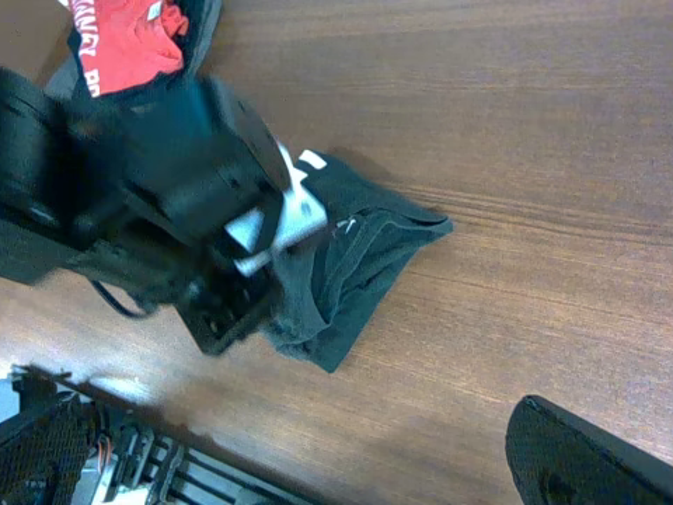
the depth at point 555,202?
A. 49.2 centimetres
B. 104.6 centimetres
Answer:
A
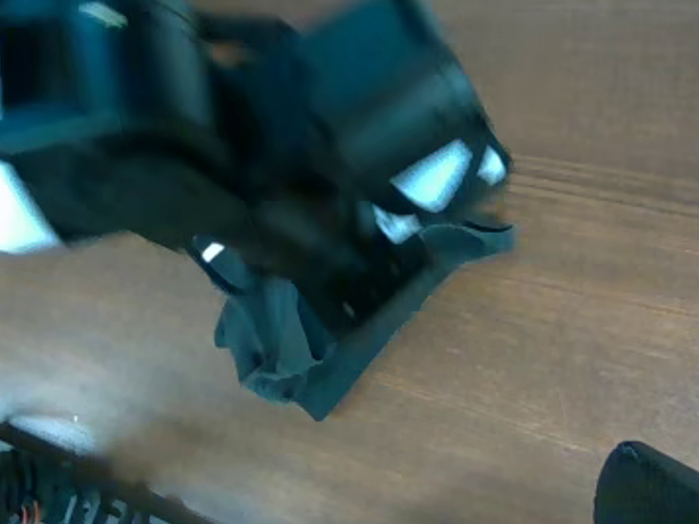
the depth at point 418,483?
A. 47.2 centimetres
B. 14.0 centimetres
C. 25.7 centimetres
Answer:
A
